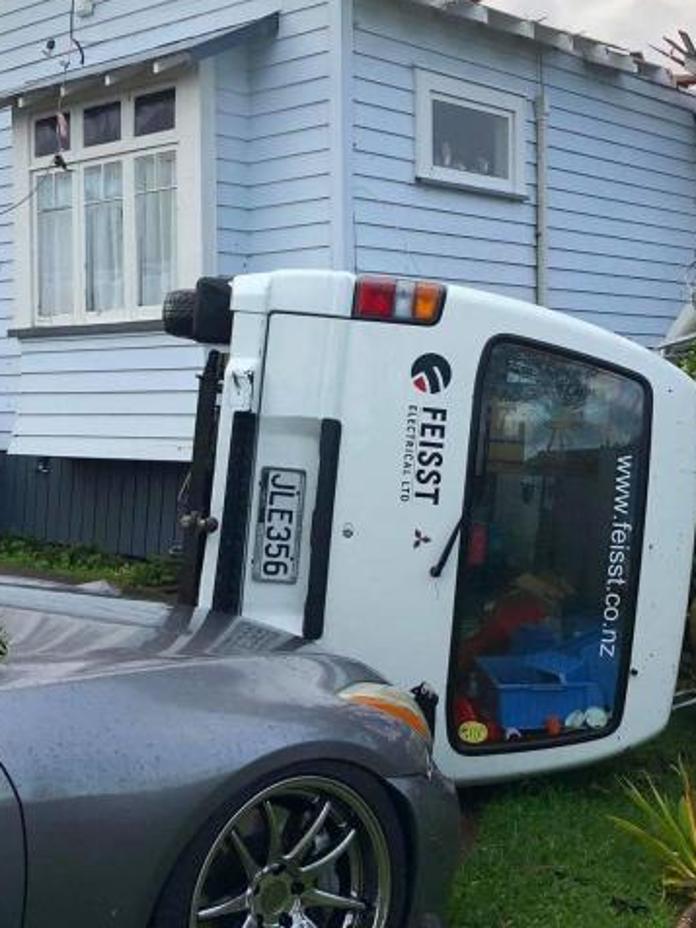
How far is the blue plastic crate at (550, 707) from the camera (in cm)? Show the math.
Opposite edges: (499, 710), (602, 705)
Physical span ≈ 36.6 cm
Span in the image = √((602 − 499)² + (710 − 705)²) = 103 px
Focal length ≈ 1290 px
Depth = focal length × physical span ÷ span in the image = 1290 × 36.6 ÷ 103 = 458.4 cm
